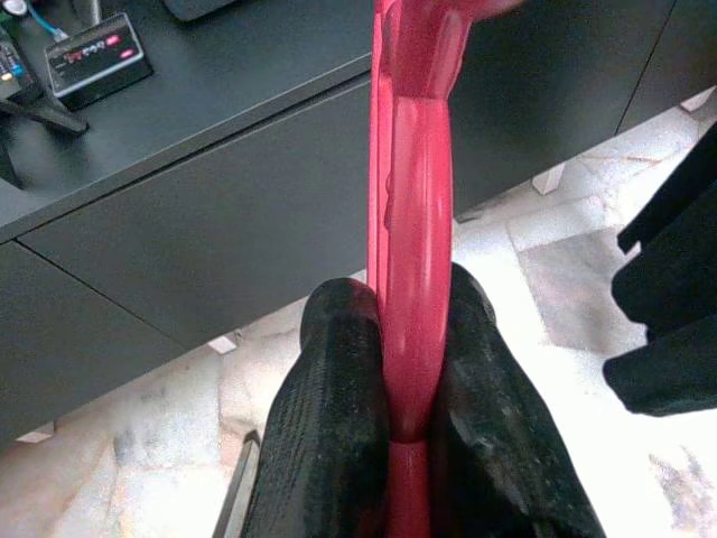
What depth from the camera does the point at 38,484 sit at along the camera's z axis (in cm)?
86.8

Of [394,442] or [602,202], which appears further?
[602,202]

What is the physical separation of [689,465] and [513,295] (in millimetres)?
379

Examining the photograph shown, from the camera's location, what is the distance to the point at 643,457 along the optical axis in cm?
73.2

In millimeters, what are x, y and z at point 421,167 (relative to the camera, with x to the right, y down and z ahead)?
(8, -13, 63)

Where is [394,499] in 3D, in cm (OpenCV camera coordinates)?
(0.4, 3.4, 6.5)

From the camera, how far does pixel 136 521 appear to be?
2.656 feet

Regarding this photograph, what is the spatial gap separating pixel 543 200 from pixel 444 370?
39.47 inches

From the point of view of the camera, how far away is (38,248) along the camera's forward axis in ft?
1.376

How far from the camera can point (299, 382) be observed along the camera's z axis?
0.065 meters

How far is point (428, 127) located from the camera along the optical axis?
63 millimetres

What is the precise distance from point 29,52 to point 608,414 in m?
0.950

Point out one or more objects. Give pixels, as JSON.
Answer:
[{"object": "red hanger", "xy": [409, 168]}]

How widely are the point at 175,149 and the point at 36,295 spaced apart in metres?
0.220

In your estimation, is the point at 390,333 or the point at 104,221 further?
the point at 104,221

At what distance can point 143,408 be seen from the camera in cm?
90.3

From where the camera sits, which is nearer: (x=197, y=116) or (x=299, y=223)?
(x=197, y=116)

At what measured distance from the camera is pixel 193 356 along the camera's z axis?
3.078ft
